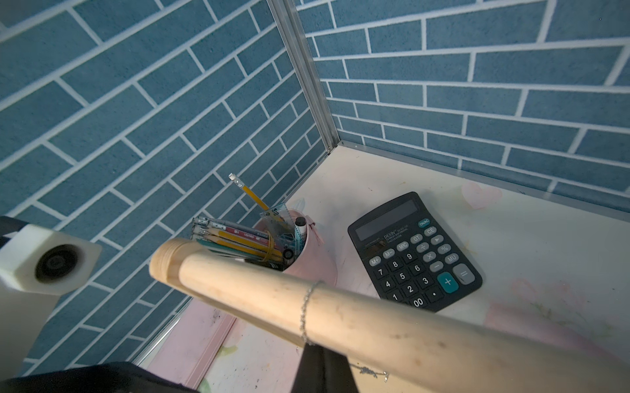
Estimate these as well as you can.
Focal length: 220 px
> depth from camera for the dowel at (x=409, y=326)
I'd estimate 61 mm.
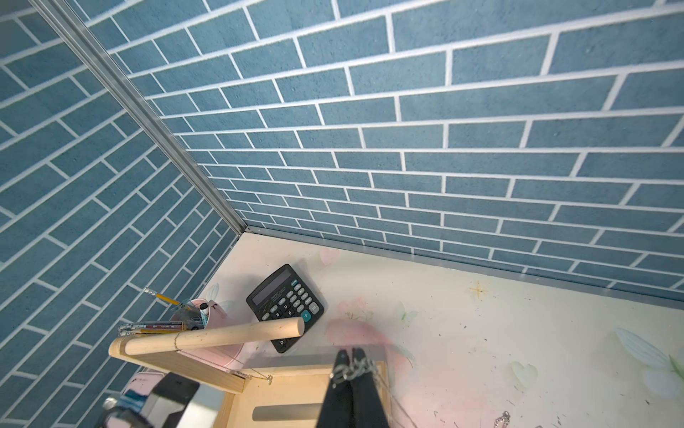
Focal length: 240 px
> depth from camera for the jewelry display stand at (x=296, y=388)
I'd estimate 437 mm.
